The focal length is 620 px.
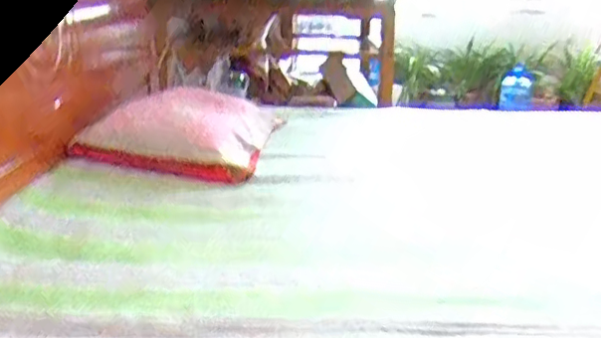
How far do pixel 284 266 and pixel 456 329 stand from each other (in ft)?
1.898

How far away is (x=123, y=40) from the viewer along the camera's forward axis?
6.227 ft

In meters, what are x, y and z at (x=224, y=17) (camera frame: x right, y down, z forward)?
(-0.345, -0.689, 2.825)

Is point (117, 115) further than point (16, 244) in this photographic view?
Yes

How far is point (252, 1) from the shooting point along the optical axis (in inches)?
110.69

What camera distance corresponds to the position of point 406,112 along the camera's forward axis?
7.305 ft

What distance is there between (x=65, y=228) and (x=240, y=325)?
1.382ft

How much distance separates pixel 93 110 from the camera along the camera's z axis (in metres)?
1.643

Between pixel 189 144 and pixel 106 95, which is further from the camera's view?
pixel 106 95

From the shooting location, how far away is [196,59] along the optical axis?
287.3 cm

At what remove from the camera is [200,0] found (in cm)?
268.6

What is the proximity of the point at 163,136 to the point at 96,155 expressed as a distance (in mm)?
154

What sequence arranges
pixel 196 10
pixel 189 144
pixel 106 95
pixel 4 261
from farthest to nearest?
pixel 196 10, pixel 106 95, pixel 189 144, pixel 4 261

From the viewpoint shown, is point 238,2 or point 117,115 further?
point 238,2

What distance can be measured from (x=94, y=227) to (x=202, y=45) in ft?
6.367

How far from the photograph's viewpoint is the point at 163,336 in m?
0.697

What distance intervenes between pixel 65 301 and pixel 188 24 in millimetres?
2139

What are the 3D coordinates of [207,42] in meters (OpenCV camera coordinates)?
(-0.427, -0.583, 2.859)

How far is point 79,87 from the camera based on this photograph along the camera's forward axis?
1612mm

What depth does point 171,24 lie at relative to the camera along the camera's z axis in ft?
8.834

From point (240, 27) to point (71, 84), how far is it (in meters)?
1.457

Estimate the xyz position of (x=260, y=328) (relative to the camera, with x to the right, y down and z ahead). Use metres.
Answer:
(-0.047, 0.184, 0.719)

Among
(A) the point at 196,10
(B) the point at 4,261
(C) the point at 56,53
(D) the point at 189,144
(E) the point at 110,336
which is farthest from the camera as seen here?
(A) the point at 196,10
